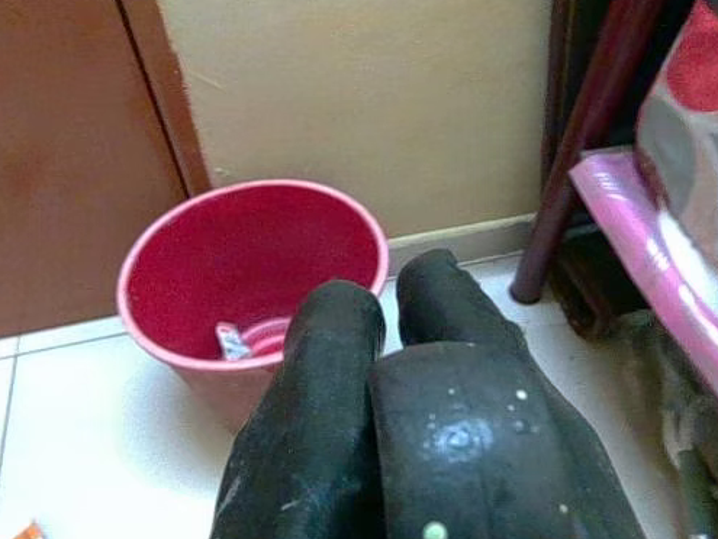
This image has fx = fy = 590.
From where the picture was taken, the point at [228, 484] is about 2.4 inches away.
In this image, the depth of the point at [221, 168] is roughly 30.2 inches.
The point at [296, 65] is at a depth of 26.6 inches.
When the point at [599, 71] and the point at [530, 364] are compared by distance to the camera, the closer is the point at [530, 364].
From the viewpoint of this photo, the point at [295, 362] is 2.8 inches away.
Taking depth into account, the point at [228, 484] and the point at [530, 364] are 1.5 inches apart.
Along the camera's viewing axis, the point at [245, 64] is 26.1 inches out.
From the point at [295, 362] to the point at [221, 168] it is 28.7 inches.
